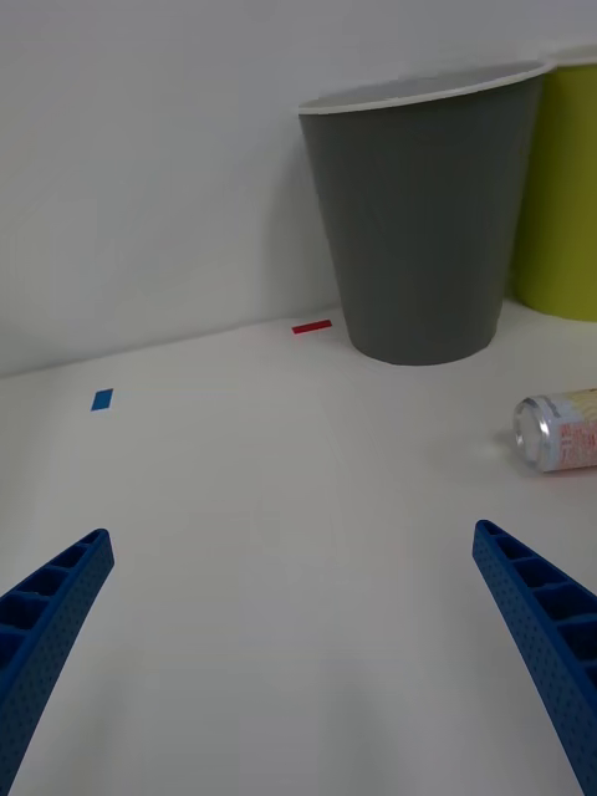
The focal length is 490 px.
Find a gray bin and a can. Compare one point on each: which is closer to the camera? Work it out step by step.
Gray bin: pixel (422, 224), depth ≈ 38.6 cm
Can: pixel (565, 429), depth ≈ 31.6 cm
Comparison: 31.6 < 38.6
Answer: can
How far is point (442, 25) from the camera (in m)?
0.47
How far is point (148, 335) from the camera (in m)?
0.59
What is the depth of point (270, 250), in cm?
55.7
